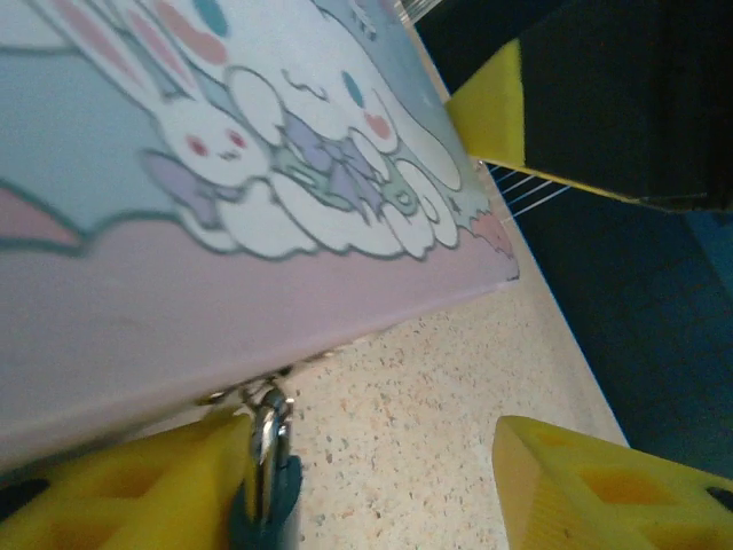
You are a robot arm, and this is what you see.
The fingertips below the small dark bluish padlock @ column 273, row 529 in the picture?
No.
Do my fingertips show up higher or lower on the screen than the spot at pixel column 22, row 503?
In the photo, the fingertips appear higher than the spot at pixel column 22, row 503.
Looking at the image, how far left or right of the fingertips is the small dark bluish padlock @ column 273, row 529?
The lateral offset of the small dark bluish padlock @ column 273, row 529 from the gripper fingertips is 0.018 m left.
